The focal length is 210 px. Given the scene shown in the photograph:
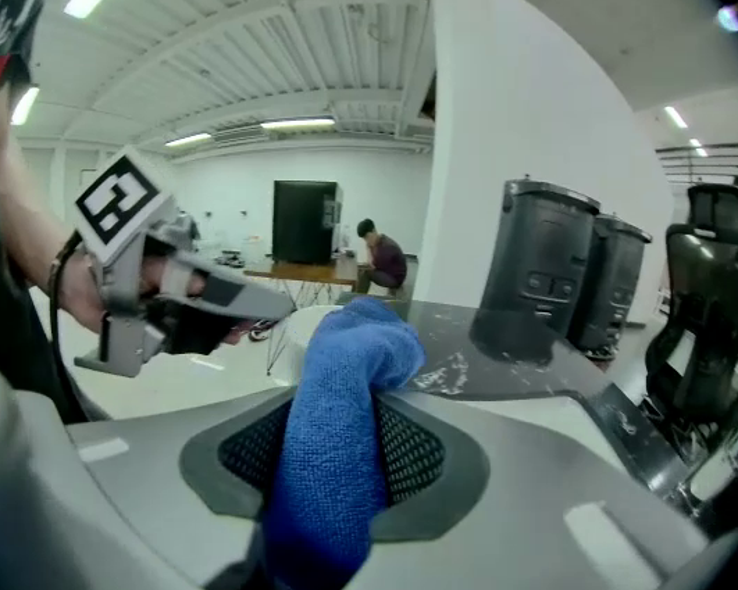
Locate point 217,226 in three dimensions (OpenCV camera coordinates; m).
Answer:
(-3.644, -1.654, 4.144)

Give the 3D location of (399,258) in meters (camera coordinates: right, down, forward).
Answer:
(0.327, -0.381, 2.208)

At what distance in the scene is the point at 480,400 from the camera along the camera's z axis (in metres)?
0.231

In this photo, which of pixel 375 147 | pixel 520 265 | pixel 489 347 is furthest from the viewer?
pixel 375 147

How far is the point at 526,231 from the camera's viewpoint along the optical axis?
0.905 m

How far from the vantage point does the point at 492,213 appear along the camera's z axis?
72.1cm

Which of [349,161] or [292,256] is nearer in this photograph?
[292,256]

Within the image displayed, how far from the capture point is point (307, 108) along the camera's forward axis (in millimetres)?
2439

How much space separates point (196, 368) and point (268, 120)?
3936 mm

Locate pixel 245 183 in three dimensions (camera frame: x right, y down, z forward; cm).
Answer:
(-271.0, -249.7, 381.9)

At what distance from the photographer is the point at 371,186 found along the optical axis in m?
3.860

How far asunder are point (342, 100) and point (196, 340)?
3.344 metres

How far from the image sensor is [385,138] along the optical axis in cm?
332.9

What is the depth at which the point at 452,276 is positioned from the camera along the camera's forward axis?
808mm

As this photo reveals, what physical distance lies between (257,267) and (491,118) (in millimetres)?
1341

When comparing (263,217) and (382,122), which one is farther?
(263,217)

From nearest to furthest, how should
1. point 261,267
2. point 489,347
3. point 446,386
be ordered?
point 446,386 < point 489,347 < point 261,267

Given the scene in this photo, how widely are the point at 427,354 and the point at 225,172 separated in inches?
219.07

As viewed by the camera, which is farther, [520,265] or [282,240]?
[282,240]

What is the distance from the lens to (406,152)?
11.873 ft

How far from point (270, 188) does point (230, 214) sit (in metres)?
1.228

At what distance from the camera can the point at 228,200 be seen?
393.7 centimetres

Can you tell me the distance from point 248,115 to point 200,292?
4298mm
